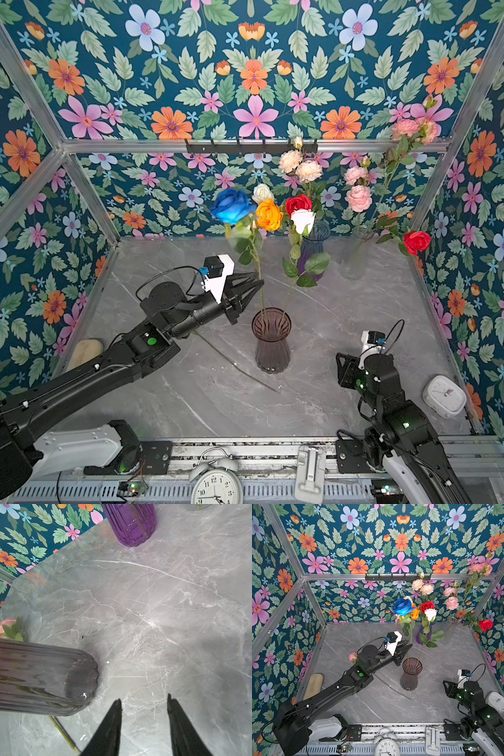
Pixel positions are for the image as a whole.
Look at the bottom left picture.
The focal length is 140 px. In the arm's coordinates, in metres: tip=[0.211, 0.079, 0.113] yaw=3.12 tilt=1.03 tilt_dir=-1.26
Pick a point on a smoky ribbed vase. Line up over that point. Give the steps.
Smoky ribbed vase: pixel (20, 676)
Spot straight below the gripper: (183, 704)
Error right in the picture ≈ -0.172 m
Error up in the picture ≈ 0.030 m
Picture right, in the arm's axes = (cos(yaw), sin(yaw)) = (cos(3.12), sin(3.12)) = (-1.000, 0.022)
Picture up, in the arm's axes = (-sin(yaw), cos(yaw)) = (-0.022, -1.000)
Move = error right × picture right + error up × picture up = -0.172 × (-1.000, 0.022) + 0.030 × (-0.022, -1.000) = (0.171, -0.034) m
New position = tip + move = (0.211, 0.079) + (0.171, -0.034) = (0.382, 0.045) m
Length of the move = √(0.171² + (-0.034)²) = 0.174 m
Lined up to begin with (within 0.02 m)? 0.174 ≥ 0.02, so no
